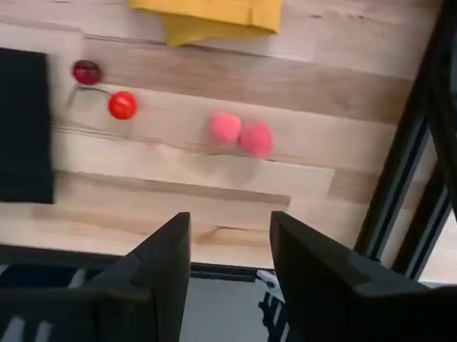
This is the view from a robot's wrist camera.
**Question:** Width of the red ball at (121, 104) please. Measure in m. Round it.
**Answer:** 0.02 meters wide.

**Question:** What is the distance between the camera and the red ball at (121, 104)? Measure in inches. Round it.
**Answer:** The camera is 11 inches from the red ball at (121, 104).

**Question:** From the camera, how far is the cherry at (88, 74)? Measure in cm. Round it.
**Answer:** I'd estimate 26 centimeters.

